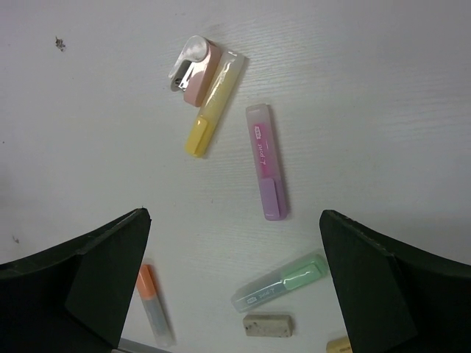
real distance the yellow highlighter at pixel (x=231, y=62) to the labelled eraser at pixel (x=259, y=325):
28.3cm
length estimate for the pink highlighter at pixel (x=263, y=148):
11.5cm
bigger of the yellow highlighter at pixel (x=231, y=62) and the labelled eraser at pixel (x=259, y=325):
The yellow highlighter
estimated width of the labelled eraser at pixel (x=259, y=325):
2.3cm
camera depth of the labelled eraser at pixel (x=259, y=325):
32.1cm
